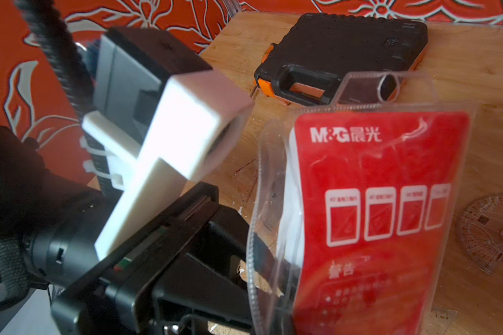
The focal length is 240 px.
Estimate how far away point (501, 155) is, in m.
0.314
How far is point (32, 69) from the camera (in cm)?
55.5
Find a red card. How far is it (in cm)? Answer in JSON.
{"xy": [381, 163], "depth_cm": 8.6}
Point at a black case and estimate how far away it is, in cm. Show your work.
Location: (330, 45)
Endpoints: (268, 56), (412, 66)
Size in the image = √((412 − 268)² + (66 − 56)²) = 144 px
Actual size ≈ 27.0 cm
Distance = focal length × actual size ÷ size in the image = 240 × 27.0 ÷ 144 = 45.0 cm
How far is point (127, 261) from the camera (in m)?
0.117
